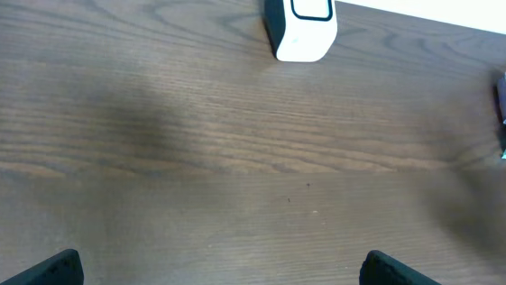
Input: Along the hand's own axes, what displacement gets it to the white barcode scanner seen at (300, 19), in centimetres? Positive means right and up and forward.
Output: (11.0, 7.3, 38.0)
